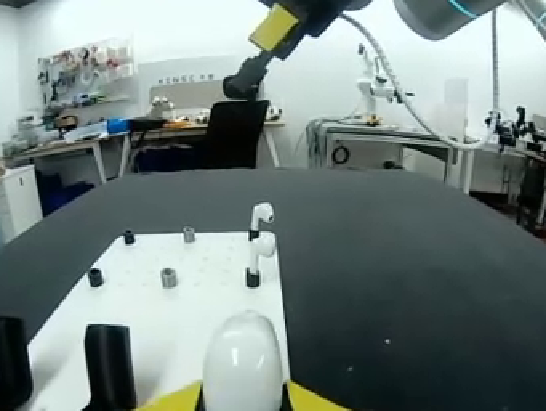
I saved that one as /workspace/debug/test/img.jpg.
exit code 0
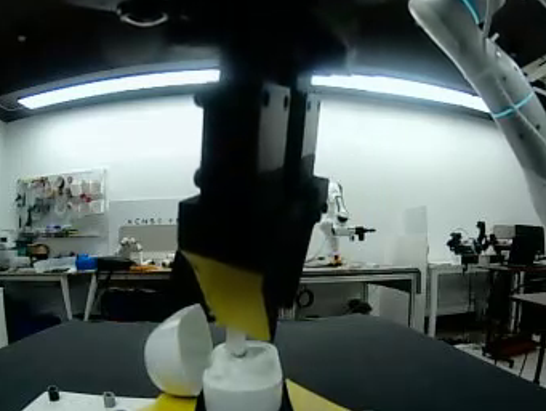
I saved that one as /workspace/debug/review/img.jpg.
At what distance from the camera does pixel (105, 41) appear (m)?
2.88
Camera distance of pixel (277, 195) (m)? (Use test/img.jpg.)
0.49
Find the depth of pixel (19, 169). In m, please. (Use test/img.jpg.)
2.14
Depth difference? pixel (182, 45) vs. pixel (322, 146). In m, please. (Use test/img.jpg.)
0.47
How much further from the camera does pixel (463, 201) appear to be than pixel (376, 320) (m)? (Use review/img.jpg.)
2.67
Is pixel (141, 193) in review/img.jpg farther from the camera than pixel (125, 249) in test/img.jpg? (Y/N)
Y
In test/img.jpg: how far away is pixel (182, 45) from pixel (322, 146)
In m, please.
1.67
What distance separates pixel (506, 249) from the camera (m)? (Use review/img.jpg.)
2.51
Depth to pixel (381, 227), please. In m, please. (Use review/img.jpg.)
3.16
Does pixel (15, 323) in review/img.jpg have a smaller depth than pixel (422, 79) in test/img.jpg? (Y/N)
Y
